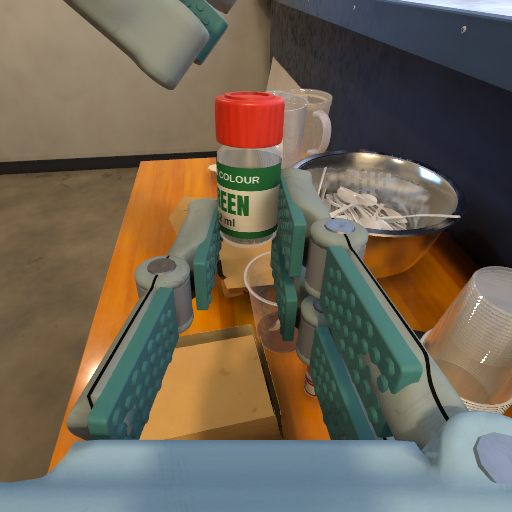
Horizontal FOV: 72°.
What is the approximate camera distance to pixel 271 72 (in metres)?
2.104

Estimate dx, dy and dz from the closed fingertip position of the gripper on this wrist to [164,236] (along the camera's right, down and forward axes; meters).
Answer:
(-0.158, -0.029, 0.486)

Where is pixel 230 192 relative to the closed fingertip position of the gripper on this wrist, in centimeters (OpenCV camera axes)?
(-0.6, -1.6, -1.1)

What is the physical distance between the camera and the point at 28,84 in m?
2.152

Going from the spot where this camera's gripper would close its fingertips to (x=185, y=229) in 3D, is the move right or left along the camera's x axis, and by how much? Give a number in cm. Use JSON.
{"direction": "left", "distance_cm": 2.1}

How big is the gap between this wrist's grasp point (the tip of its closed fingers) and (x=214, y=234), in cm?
1.6

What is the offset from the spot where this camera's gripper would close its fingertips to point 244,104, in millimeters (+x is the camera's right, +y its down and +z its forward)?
(0, -39, -27)

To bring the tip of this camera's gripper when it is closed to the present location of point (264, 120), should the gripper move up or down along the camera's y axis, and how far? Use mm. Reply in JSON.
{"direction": "up", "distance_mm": 36}

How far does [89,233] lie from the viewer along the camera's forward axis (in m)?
1.913

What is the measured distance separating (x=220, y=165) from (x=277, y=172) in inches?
0.77

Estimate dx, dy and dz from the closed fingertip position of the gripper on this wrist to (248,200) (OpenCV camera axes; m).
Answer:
(0.000, -0.013, -0.011)

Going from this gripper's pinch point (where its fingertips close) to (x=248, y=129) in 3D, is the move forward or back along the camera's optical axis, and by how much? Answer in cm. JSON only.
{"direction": "back", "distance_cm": 2.3}

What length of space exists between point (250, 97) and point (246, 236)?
0.046 m

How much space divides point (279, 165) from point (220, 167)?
0.020 metres

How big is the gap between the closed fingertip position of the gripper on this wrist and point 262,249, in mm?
357

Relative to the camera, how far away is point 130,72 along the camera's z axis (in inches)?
85.89

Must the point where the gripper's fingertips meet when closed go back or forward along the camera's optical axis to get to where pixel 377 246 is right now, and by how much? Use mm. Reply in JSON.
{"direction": "forward", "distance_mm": 316}

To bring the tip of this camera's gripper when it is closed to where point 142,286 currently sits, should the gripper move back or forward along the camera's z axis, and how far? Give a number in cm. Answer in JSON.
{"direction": "back", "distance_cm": 3.9}

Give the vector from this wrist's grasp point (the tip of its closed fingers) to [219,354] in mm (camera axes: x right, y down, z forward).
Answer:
(-35, 109, 237)

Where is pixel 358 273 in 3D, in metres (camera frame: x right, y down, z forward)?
(0.022, 0.004, 0.074)
